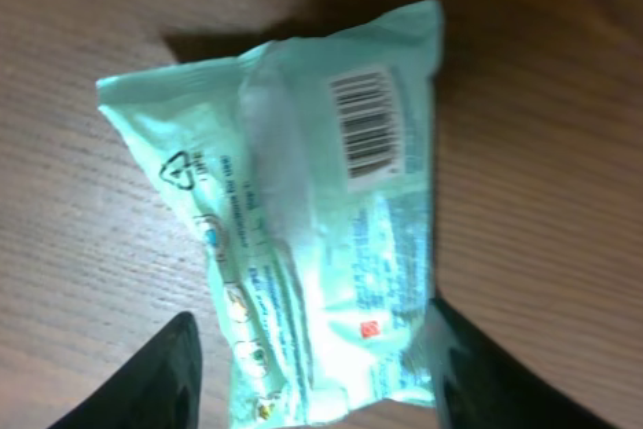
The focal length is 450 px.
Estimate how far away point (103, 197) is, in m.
0.14
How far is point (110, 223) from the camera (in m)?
0.14
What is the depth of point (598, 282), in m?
0.15
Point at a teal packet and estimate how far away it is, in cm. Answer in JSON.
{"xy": [278, 135], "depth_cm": 9.8}
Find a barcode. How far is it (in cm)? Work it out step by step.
Location: (363, 91)
Endpoints: (358, 70), (381, 178)
Size in the image = sqrt((381 - 358)**2 + (178 - 70)**2) = 110 px
True size ~ 2.5 cm
Depth = focal length * true size / size in the image = 450 * 2.5 / 110 = 10.2 cm
